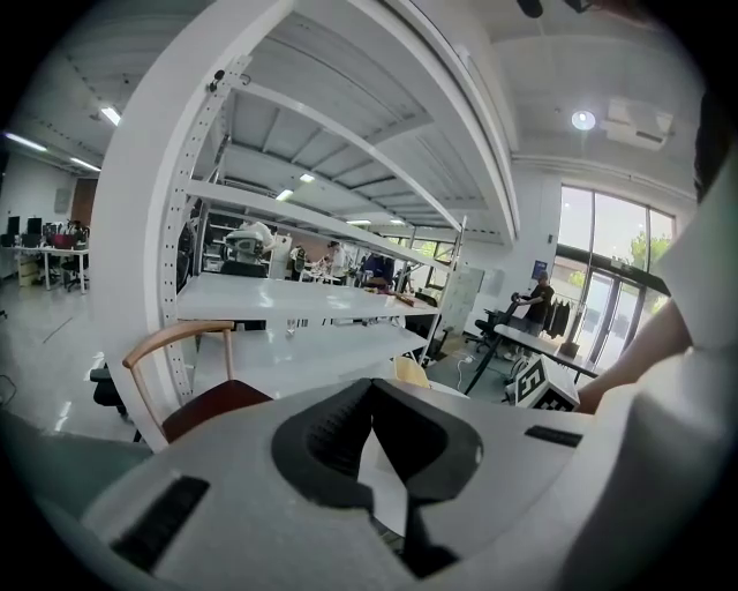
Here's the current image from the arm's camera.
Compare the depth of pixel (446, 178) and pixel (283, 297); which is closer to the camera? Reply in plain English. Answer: Pixel (283, 297), it seems.
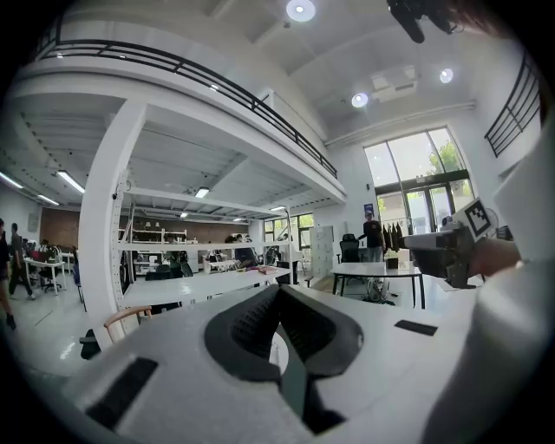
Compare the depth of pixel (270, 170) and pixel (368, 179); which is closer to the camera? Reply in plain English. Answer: Pixel (270, 170), it seems.
